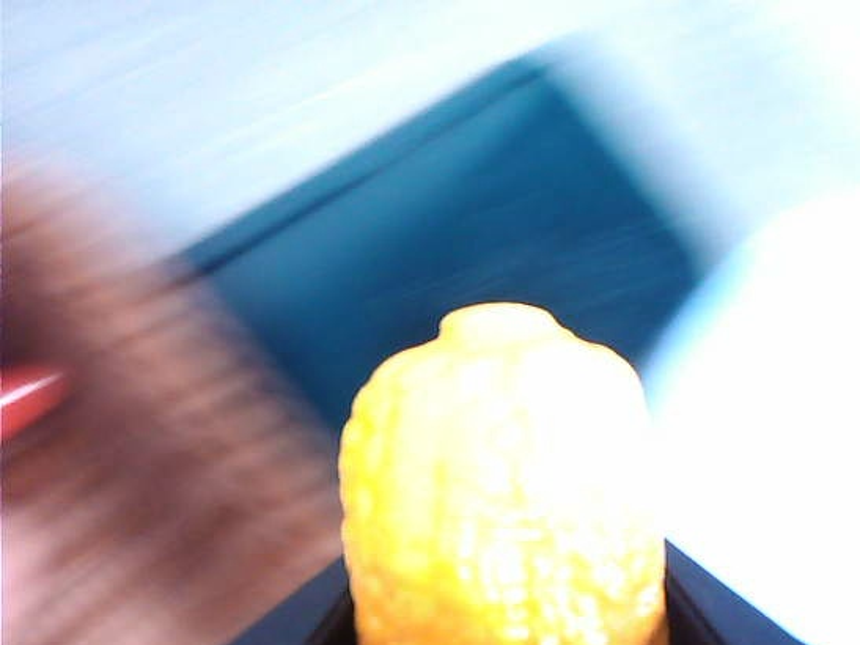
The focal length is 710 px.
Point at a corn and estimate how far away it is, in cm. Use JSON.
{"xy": [503, 537], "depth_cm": 7.9}
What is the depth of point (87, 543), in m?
0.24
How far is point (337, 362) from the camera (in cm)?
29.6
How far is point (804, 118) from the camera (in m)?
0.49
